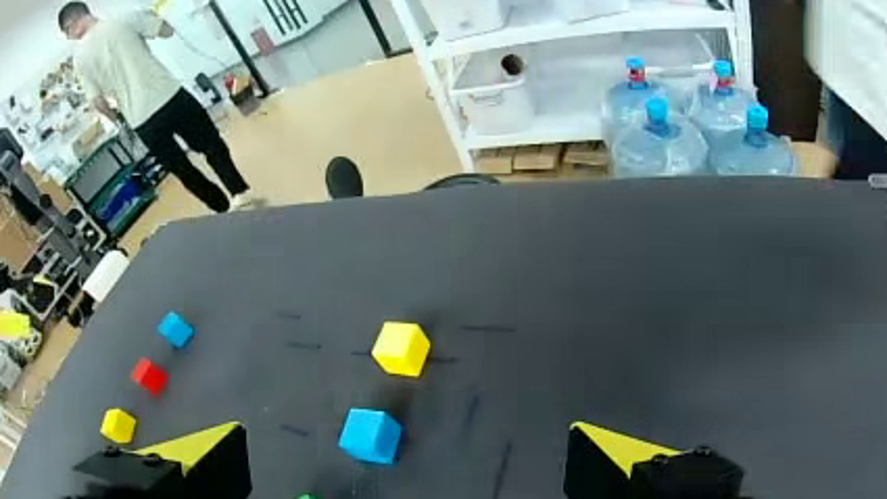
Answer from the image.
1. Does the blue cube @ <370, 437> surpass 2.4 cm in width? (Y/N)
Y
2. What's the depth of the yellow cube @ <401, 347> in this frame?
about 32.7 cm
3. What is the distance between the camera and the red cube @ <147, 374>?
about 43.8 cm
